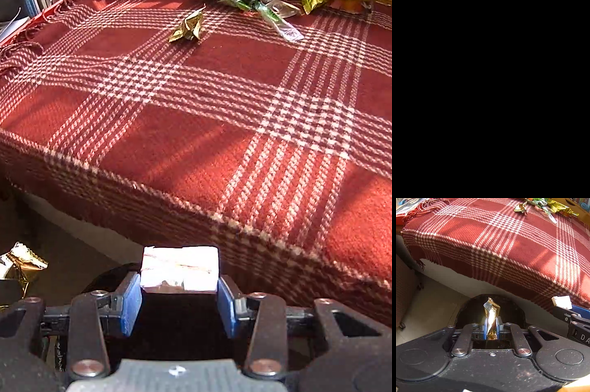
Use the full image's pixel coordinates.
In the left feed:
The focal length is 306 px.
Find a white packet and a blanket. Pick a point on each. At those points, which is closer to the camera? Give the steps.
White packet: pixel (180, 269), depth ≈ 14.6 cm
Blanket: pixel (264, 118), depth ≈ 27.5 cm
Depths: 14.6 < 27.5
Closer to the camera: white packet
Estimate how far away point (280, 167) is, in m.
0.240
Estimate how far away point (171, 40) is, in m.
0.373
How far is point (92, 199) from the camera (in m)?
0.341
